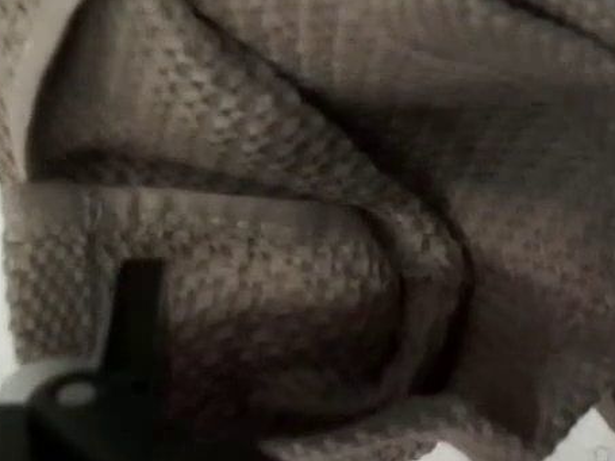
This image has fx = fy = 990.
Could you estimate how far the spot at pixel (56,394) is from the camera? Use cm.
~11.0 cm
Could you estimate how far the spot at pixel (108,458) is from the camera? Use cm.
~9.9 cm
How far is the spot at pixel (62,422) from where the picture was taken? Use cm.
~10.5 cm
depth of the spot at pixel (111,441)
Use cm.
~10.1 cm
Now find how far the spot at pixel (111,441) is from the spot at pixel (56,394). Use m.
~0.012 m
